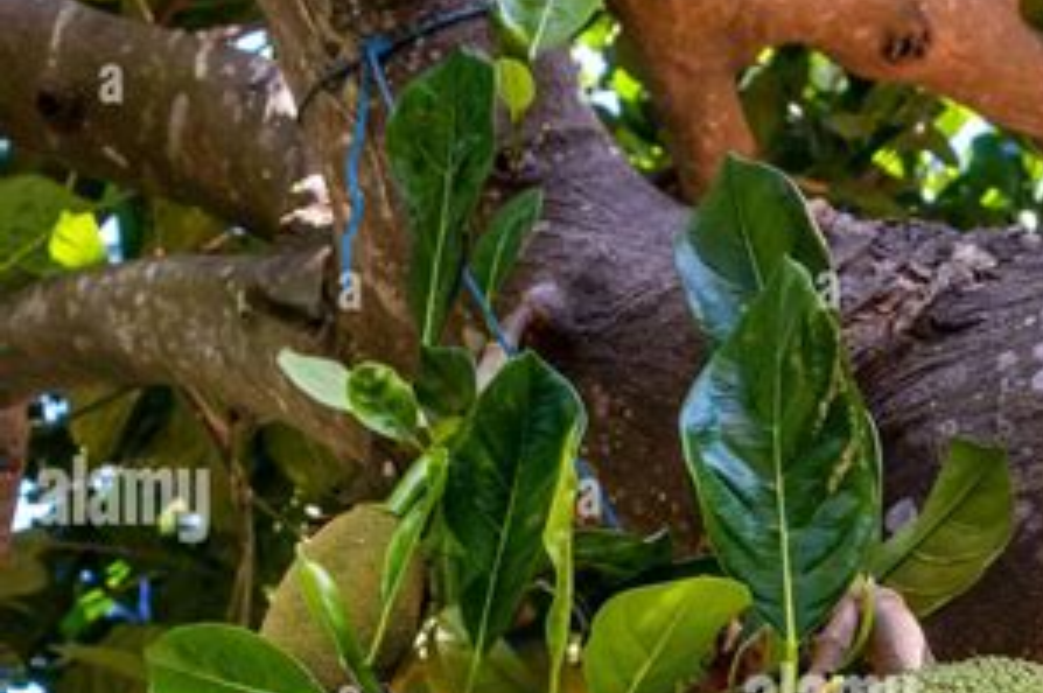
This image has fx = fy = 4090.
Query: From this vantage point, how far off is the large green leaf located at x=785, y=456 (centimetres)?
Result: 193.5 cm
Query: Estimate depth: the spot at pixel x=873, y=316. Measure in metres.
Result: 2.185 m
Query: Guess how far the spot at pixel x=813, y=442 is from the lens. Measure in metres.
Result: 1.939 m
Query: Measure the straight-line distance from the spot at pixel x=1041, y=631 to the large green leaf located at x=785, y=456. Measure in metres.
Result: 0.227 m
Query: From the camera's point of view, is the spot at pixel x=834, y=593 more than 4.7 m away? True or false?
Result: false
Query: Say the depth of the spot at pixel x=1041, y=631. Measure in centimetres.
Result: 210.4 cm
